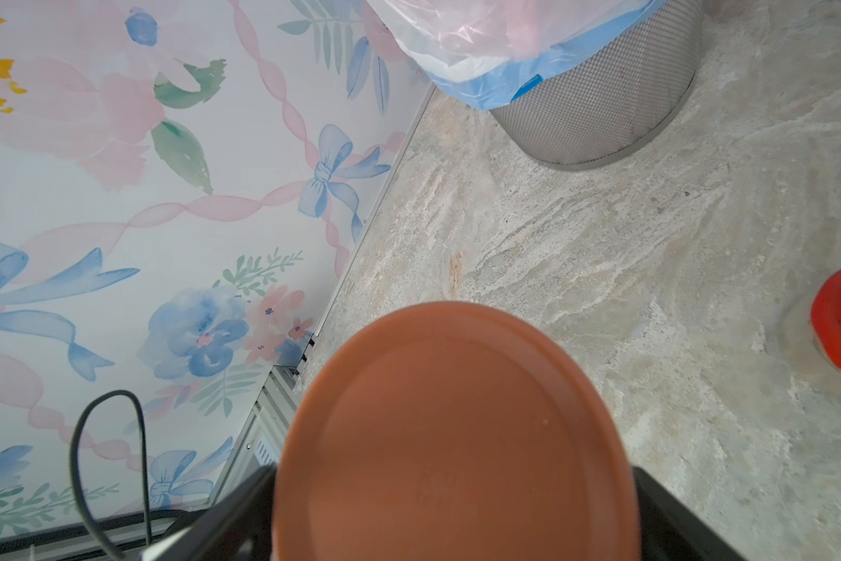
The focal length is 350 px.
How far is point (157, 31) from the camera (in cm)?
39.1
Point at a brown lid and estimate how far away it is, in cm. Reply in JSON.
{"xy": [453, 478], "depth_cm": 7.5}
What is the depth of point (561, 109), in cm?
32.0
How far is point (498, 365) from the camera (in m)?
0.078
